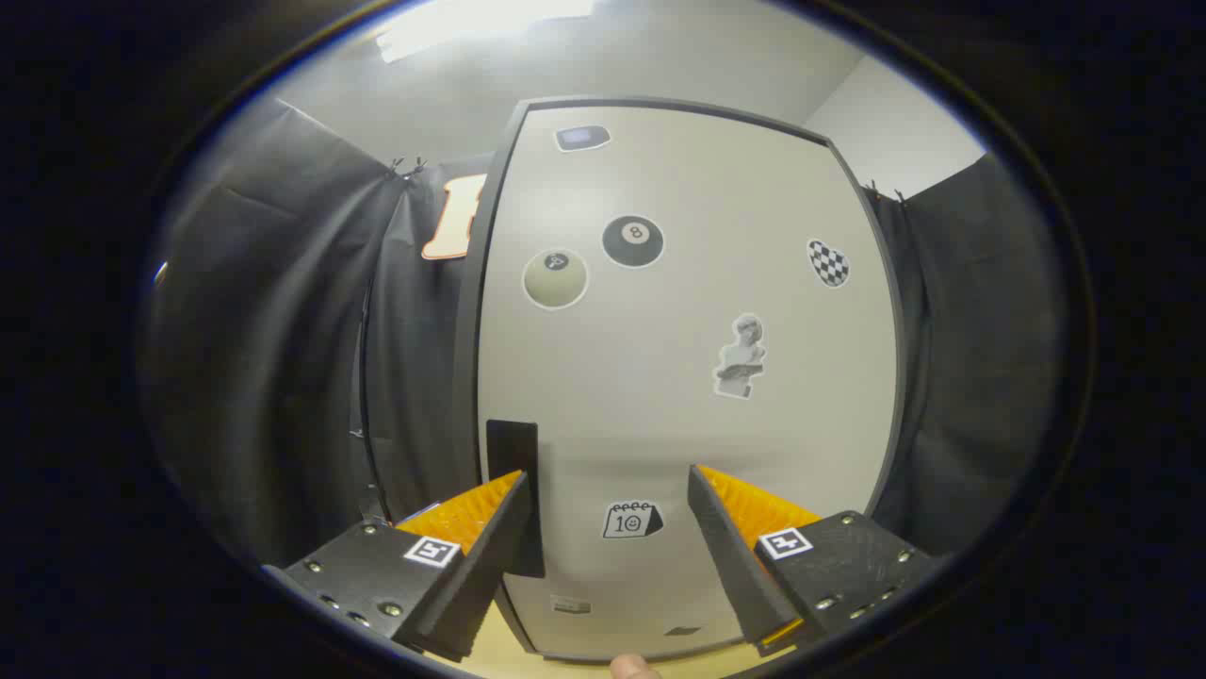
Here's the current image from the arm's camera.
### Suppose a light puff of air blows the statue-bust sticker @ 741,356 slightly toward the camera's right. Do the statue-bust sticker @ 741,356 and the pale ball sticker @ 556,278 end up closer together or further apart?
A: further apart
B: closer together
A: further apart

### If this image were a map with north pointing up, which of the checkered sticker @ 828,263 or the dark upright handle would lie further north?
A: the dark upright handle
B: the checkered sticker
B: the checkered sticker

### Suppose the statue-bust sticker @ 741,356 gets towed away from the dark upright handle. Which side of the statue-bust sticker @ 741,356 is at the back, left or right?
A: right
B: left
B: left

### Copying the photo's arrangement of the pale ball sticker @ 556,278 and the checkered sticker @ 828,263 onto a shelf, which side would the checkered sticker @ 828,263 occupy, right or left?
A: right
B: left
A: right

